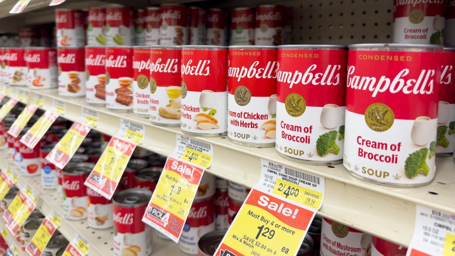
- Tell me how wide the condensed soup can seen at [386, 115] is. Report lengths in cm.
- Just about 6.3cm.
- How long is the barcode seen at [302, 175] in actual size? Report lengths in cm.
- Roughly 2.9cm at its longest.
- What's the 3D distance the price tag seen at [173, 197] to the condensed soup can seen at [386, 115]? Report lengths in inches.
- Just about 9.5in.
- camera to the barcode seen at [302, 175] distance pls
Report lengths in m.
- That's 0.413m.
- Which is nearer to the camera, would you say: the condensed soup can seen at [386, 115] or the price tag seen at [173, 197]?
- The condensed soup can, it seems.
